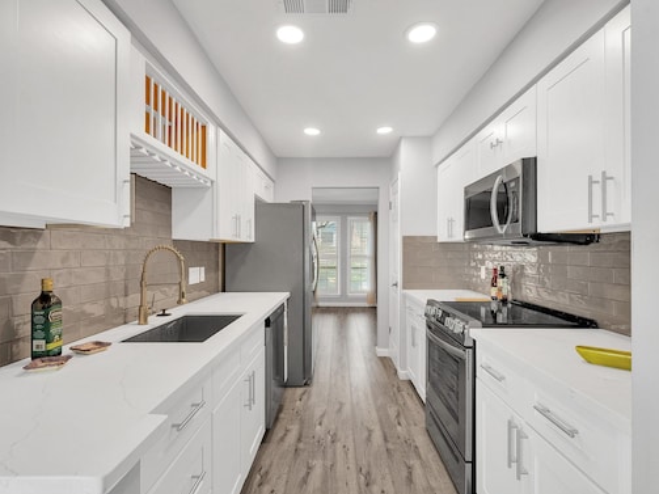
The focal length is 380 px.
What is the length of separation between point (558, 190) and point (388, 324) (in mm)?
3328

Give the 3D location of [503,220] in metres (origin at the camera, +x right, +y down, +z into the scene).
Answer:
(0.98, -0.15, 2.13)

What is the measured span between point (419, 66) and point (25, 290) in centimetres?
237

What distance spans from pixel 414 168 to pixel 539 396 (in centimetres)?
295

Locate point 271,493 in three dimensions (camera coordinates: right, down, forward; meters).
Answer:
(-0.31, 1.32, 2.05)

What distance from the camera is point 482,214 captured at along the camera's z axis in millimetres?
2505

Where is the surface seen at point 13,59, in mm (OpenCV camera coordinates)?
(-732, -435, 901)

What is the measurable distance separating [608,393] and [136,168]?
213 cm

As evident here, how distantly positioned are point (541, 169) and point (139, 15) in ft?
6.21

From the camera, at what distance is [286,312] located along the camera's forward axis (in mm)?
3414

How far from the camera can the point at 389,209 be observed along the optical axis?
4.86 m

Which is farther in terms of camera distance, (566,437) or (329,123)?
(329,123)

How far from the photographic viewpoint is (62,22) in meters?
1.07

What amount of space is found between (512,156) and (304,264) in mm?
2043

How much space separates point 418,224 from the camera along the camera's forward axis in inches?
154

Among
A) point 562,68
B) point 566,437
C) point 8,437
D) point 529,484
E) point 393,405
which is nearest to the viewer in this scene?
point 8,437

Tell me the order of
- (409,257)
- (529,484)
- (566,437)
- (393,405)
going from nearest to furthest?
(566,437), (529,484), (393,405), (409,257)

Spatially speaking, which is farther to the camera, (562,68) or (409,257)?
(409,257)

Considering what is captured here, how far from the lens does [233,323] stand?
2065 mm

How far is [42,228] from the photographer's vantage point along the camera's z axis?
4.55 ft

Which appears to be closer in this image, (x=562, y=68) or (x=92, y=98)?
(x=92, y=98)

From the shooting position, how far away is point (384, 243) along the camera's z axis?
4.89m

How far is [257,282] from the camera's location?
3583 mm
